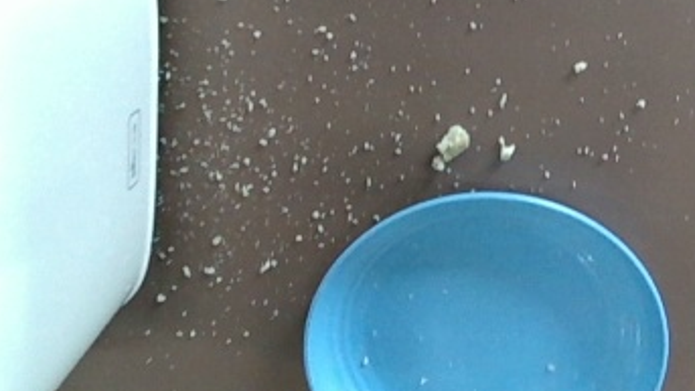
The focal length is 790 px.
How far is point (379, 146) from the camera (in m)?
0.406
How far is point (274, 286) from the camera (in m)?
0.439
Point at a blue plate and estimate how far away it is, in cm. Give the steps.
Pixel: (489, 329)
Edges: (306, 345), (667, 345)
Size in pixels = 667 - 306 = 361 px
Actual size ≈ 19.6 cm
Depth = focal length × actual size / size in pixels = 790 × 19.6 / 361 = 42.9 cm
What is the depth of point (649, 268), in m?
0.433
